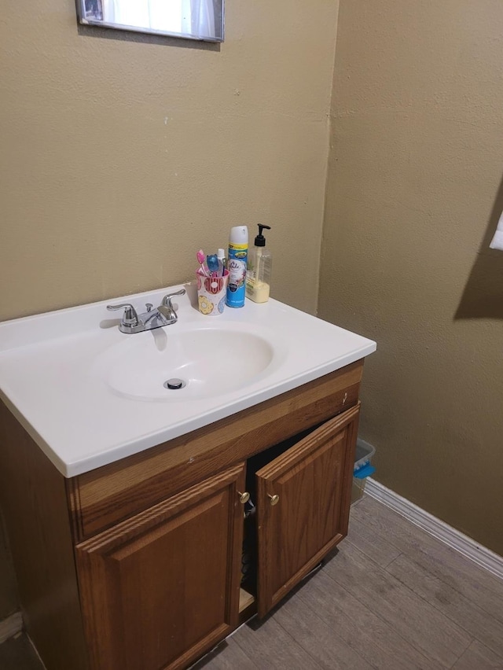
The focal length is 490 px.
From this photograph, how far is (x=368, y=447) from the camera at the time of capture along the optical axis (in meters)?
1.80

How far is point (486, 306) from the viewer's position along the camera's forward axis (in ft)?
4.55

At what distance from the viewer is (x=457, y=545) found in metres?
1.62

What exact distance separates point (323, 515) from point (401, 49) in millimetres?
1320

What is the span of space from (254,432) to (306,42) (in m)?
1.16

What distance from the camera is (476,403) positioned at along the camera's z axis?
147 centimetres

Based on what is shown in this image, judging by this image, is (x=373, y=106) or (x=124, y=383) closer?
(x=124, y=383)

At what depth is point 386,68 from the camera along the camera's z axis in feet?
4.70

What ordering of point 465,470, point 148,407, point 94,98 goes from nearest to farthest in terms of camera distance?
1. point 148,407
2. point 94,98
3. point 465,470

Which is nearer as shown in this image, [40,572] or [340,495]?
[40,572]

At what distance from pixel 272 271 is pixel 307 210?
24 centimetres

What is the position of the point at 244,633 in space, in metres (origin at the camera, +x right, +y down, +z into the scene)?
(-0.02, 0.81, 1.34)

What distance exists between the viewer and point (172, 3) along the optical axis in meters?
1.13

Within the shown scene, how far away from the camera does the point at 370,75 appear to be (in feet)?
4.84

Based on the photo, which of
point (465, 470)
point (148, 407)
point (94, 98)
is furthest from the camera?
point (465, 470)

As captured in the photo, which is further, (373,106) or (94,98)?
(373,106)

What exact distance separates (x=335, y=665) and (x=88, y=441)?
952 millimetres

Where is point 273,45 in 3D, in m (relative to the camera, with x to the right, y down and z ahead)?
(0.06, -0.81, 1.38)

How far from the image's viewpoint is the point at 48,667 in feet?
4.01

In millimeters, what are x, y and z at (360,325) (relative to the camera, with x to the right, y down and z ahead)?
(383, -32, 1731)

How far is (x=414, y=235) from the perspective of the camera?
4.90 ft

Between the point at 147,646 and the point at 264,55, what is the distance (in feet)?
4.87

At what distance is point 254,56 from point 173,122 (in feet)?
1.05
